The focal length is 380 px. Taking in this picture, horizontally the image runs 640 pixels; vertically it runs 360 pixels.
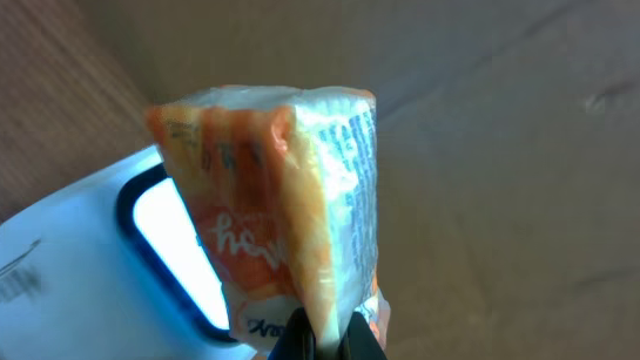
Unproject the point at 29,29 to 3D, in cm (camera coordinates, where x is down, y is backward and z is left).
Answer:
(-8.0, -21.0, 15.4)

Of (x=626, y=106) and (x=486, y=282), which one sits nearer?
(x=626, y=106)

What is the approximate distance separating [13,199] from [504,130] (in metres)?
0.233

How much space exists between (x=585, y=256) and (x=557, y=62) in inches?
4.35

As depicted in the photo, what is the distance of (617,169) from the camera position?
187 millimetres

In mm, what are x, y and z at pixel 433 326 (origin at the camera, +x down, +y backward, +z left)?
(102, -258, -79)

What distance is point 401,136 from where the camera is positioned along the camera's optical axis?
21.9 centimetres

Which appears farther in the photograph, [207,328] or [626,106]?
[626,106]

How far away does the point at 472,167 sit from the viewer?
0.694ft

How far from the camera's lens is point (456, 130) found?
207mm

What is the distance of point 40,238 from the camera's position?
12.0cm

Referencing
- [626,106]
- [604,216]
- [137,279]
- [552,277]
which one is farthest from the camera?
[552,277]

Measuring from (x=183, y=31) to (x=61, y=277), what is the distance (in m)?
0.171

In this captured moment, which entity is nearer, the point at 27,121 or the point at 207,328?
the point at 207,328

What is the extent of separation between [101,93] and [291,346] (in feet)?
0.701

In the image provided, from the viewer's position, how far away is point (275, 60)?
0.229m

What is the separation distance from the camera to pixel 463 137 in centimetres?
20.8

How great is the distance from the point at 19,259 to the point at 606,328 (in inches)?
11.53

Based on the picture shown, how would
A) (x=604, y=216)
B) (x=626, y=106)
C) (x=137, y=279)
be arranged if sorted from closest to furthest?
(x=137, y=279)
(x=626, y=106)
(x=604, y=216)

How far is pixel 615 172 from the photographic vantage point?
18.7 cm

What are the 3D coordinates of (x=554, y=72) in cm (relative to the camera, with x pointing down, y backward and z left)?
(-5.3, -18.1, -11.5)

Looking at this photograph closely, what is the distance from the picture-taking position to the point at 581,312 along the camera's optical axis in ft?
0.722

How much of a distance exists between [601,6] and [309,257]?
18.5 centimetres
